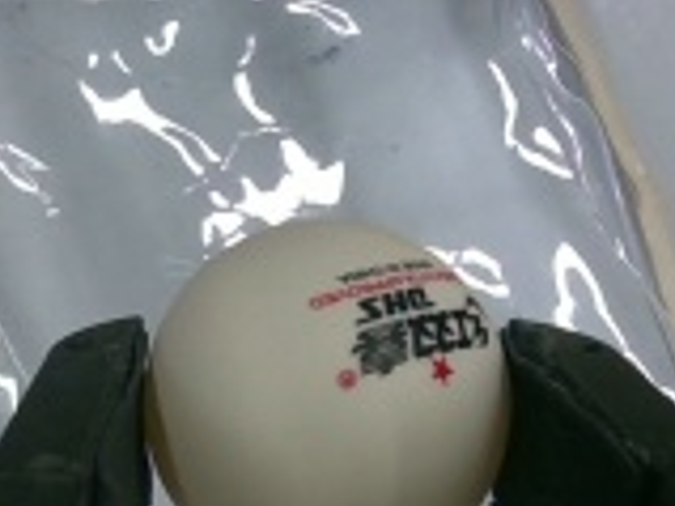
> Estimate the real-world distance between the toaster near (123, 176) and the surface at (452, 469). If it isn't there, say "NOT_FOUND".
NOT_FOUND
